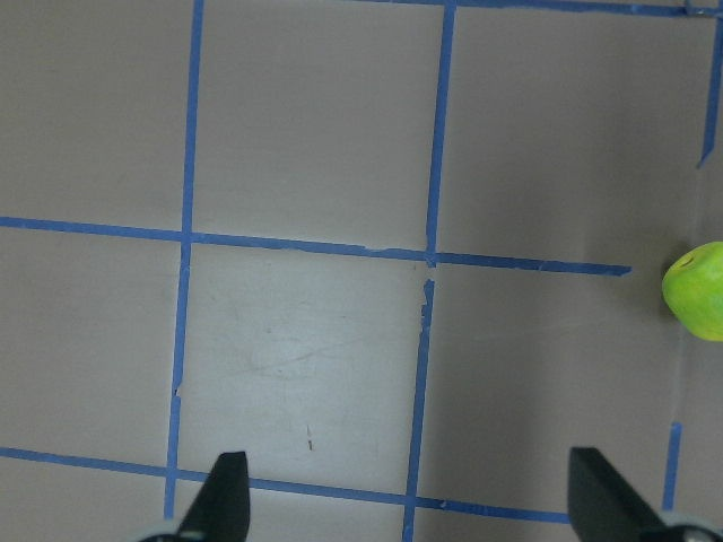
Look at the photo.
In the direction the gripper is pointing, how far off is the green apple near <694, 279>?
A. 27.0 cm
B. 199.9 cm
C. 52.6 cm
D. 102.5 cm
Answer: A
To center the gripper on the green apple near <694, 279>, go left or right?
A. left
B. right
Answer: B
Teleop check: in the wrist view, should I jog up or down to line up with the green apple near <694, 279>, and how far?
A. down 2.2 cm
B. up 2.2 cm
Answer: B
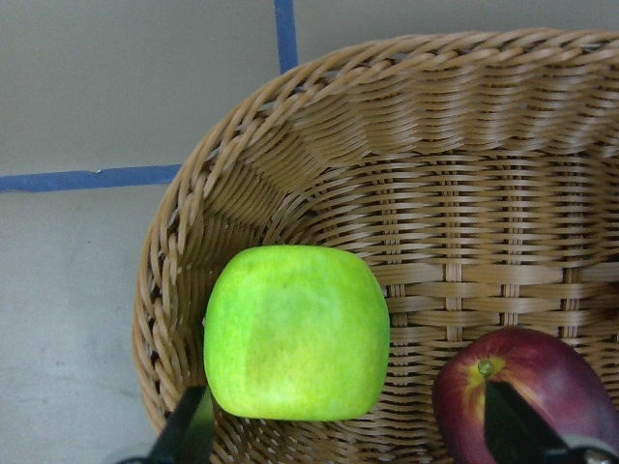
In the direction the gripper is pointing, how far off is the green apple near <297, 321>, in cm?
Answer: 2.0 cm
To center the gripper on the green apple near <297, 321>, go left or right?
A. left
B. right
Answer: A
Teleop check: in the wrist view, should I jog up or down to line up with the green apple near <297, 321>, and how far?
A. up 2.0 cm
B. down 2.0 cm
Answer: A
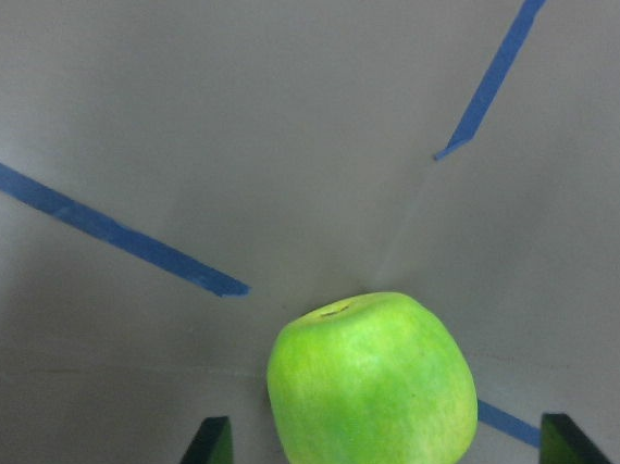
In the direction the gripper is pointing, how far off is the green apple near <373, 390>, in cm?
Answer: 1.2 cm
Teleop check: in the wrist view, should I jog up or down to line up with the green apple near <373, 390>, and how far, in cm?
Answer: Up 0.7 cm
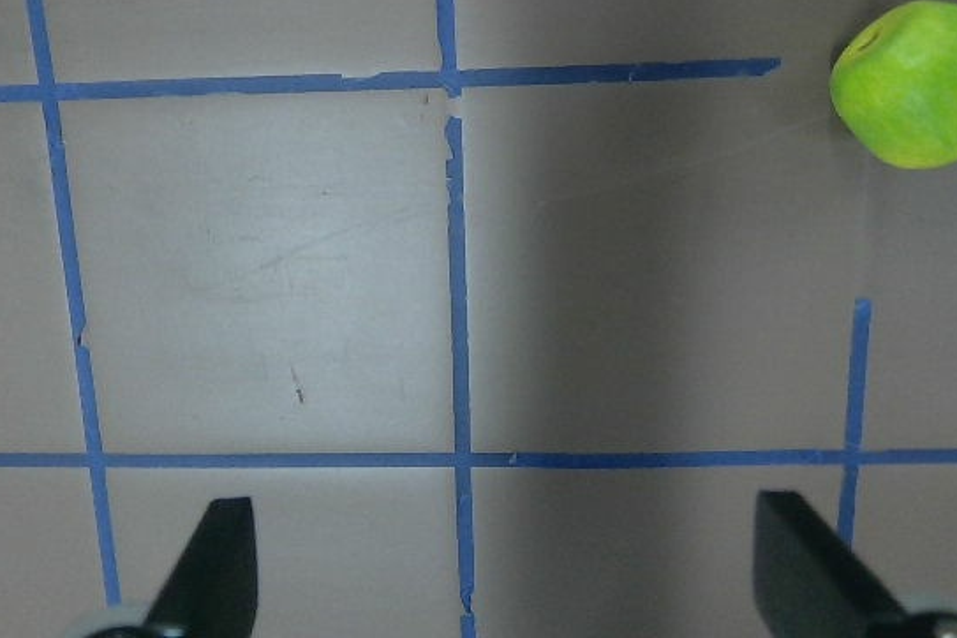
In the direction the gripper is pointing, how far off is the green apple near <915, 74>?
A. 24.2 cm
B. 49.9 cm
Answer: A
Teleop check: in the wrist view, should I jog up or down to line up with the green apple near <915, 74>, and how far?
A. up 9.9 cm
B. down 9.9 cm
Answer: A
